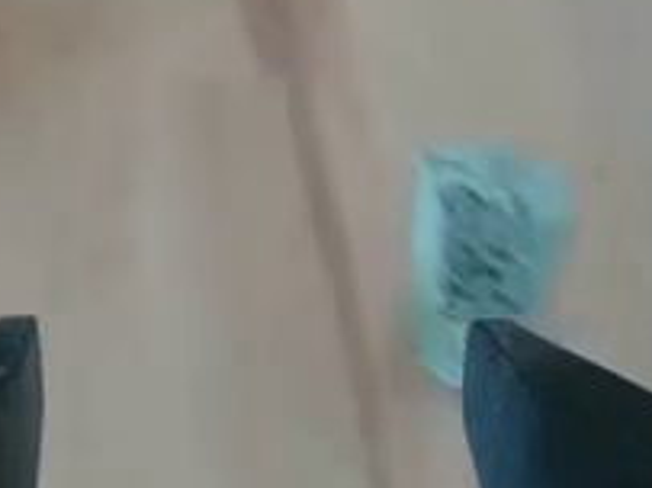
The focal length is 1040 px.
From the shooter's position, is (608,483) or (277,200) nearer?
(608,483)

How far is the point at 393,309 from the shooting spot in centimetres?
20.5

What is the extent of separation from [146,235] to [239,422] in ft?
0.133

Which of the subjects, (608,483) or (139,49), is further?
(139,49)

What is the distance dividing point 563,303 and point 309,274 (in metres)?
0.050

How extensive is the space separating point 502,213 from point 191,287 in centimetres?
6.4

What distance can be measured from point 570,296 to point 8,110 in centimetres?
11.8

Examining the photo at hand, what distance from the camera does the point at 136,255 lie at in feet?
0.654

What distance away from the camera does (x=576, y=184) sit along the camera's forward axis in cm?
22.4

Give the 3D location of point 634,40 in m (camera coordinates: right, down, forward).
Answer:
(0.068, -0.046, 0.244)

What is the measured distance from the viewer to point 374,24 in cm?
23.3

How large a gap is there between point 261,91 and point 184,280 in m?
0.047

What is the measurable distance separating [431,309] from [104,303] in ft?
0.203

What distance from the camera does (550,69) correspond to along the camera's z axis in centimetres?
23.6

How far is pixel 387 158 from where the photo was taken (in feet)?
0.718

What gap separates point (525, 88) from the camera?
233mm

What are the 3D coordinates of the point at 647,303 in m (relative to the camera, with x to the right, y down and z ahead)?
(0.061, 0.011, 0.215)

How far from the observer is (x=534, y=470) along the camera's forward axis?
0.095 meters

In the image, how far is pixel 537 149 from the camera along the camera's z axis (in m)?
0.227

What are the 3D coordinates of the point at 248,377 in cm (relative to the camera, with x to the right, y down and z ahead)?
(-1.5, 2.4, 19.4)
